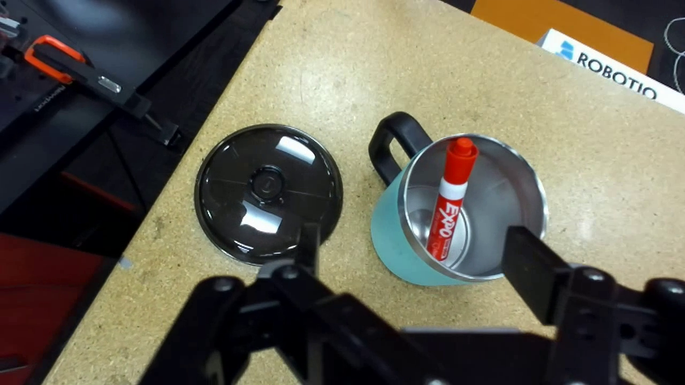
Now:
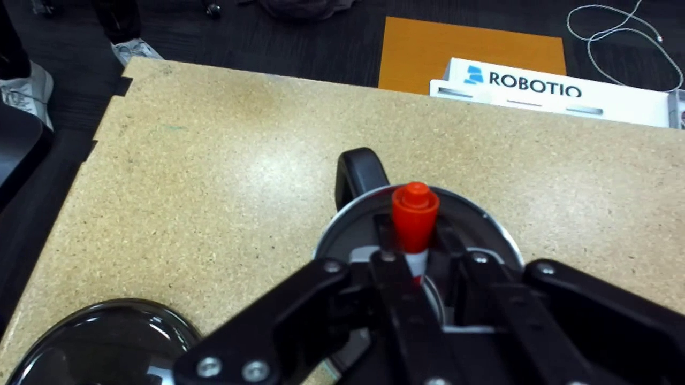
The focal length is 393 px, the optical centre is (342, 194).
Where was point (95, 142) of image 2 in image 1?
[280, 7]
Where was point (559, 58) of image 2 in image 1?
[644, 61]
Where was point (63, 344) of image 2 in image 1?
[247, 142]
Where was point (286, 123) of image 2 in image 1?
[427, 36]
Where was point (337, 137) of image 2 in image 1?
[463, 60]
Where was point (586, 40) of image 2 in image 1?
[677, 54]
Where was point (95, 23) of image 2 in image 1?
out of view
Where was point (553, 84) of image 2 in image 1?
[634, 81]
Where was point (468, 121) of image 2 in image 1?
[568, 79]
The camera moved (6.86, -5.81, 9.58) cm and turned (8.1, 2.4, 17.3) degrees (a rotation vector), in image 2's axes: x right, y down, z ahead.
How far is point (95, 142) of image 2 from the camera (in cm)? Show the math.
Same point in image 1: (280, 7)
Lens distortion: small
Without the rotation = (280, 7) rotated by (-8.1, -2.4, -17.3) degrees = (224, 97)
Shift in x = 224 - 95 = 129 px
Pixels from centre = 224 - 342 = -118 px
Depth = (focal length × move right - pixels from centre × move ahead) / shift = (393 × 6.86 - (-118) × 9.58) / 129 = (2695.98 - (-1130.44)) / 129 = 3826.42 / 129 = 29.7 cm
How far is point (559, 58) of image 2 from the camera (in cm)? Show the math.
Same point in image 1: (644, 61)
Lens distortion: small
Without the rotation = (644, 61) rotated by (-8.1, -2.4, -17.3) degrees = (564, 49)
Shift in y = 49 - 58 = -9 px, too small to triangulate
Depth by eye ≈ 118.5 cm
